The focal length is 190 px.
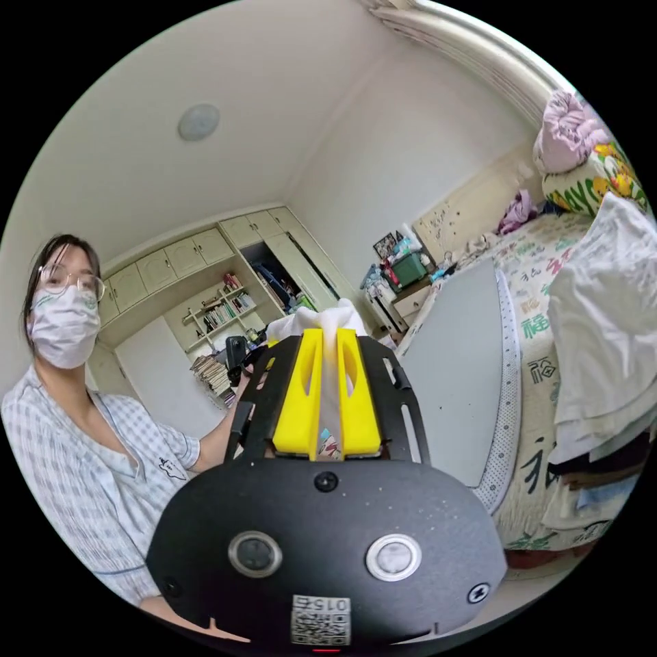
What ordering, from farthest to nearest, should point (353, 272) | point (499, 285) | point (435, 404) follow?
point (353, 272)
point (499, 285)
point (435, 404)

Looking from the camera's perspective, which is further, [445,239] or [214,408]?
[214,408]

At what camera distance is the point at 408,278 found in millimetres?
2283

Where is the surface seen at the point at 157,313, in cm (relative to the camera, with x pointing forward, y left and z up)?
(220.9, 262.8, 29.7)

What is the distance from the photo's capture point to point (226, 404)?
2.11 metres

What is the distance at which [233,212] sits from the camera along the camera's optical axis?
2462 mm

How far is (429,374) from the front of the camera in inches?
25.16

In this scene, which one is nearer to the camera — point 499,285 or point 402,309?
point 499,285

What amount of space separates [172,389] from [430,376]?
10.181 feet

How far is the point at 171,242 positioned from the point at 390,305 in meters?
3.27

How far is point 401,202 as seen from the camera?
6.757 ft

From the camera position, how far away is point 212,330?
8.472ft

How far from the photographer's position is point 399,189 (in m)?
1.97

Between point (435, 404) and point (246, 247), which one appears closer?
point (435, 404)

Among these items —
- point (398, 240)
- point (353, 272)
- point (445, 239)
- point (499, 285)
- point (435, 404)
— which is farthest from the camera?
point (353, 272)

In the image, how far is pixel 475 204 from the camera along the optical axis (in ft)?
4.77

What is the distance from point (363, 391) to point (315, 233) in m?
3.59

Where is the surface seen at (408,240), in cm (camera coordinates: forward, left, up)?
(213.9, -97.5, 115.5)

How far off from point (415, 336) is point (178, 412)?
305.3 cm

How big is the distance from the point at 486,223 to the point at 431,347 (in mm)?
1874

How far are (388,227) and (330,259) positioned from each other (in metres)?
1.22

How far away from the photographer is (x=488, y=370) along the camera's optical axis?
0.43 meters

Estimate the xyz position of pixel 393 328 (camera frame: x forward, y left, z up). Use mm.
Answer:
(2629, -885, 55)
